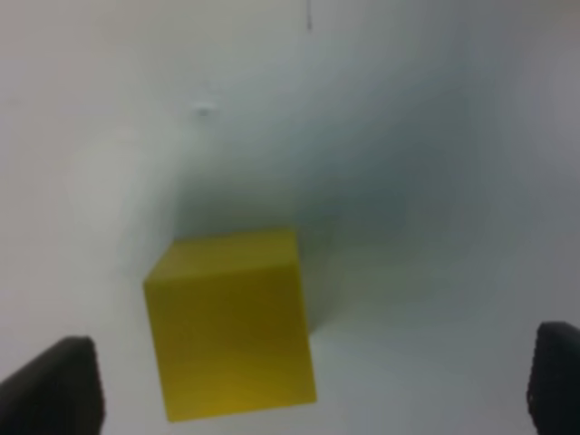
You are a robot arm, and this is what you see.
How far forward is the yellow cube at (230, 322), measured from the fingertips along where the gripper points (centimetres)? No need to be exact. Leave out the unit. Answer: 2
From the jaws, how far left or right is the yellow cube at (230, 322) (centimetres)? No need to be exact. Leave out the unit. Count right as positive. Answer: -2
